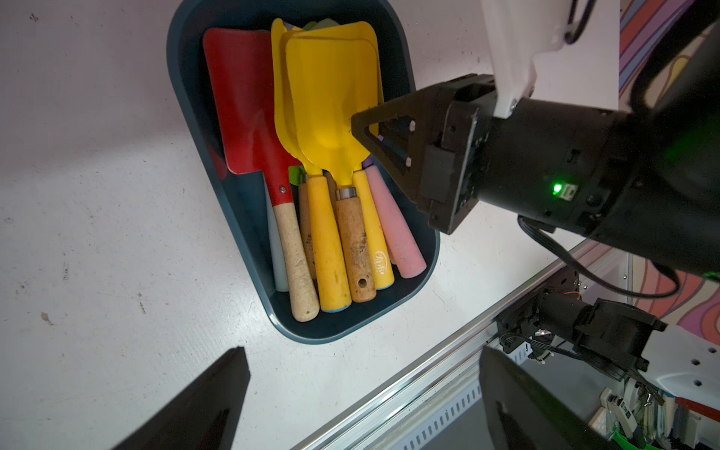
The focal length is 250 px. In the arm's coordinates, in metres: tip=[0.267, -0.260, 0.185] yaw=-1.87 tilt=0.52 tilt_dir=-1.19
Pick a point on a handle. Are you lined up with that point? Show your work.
Handle: pixel (333, 289)
Going straight down, the gripper lands at: (301, 268)
Offset right in the image ≈ 0.021 m
Offset up in the image ≈ -0.014 m
Image right, in the arm's axes = (cos(yaw), sin(yaw)) = (cos(-1.87), sin(-1.87)) = (-0.295, -0.956)
Image up, in the arm's axes = (-sin(yaw), cos(yaw)) = (0.956, -0.295)
Move = offset right · image right + offset up · image up = 0.021 · (-0.295, -0.956) + (-0.014) · (0.956, -0.295) = (-0.020, -0.016) m
Target = tip + move = (0.267, -0.260) + (-0.020, -0.016) = (0.247, -0.276) m
Distance to move = √((-0.020)² + (-0.016)²) = 0.026 m
Lined up (within 0.02 m)? 0.026 ≥ 0.02, so no
